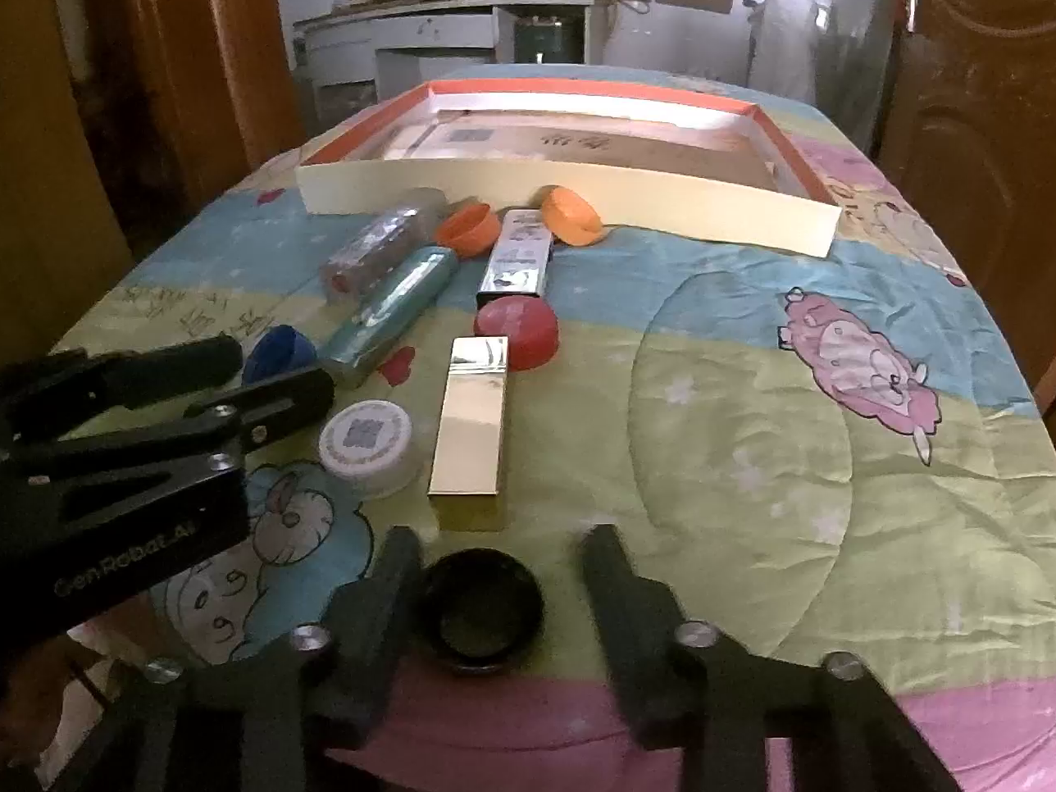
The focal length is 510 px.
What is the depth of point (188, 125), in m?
0.281
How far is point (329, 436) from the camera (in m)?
0.143
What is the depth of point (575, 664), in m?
0.107
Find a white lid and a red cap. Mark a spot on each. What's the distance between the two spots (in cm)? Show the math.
White lid: at (367, 448), depth ≈ 13.9 cm
Red cap: at (522, 319), depth ≈ 17.3 cm
Difference across the image ≈ 6.1 cm
Depth difference = 17.3 − 13.9 = 3.4 cm
Straight-line distance = √(difference across the image² + depth difference²) = √(6.1² + 3.4²) = 7.0 cm
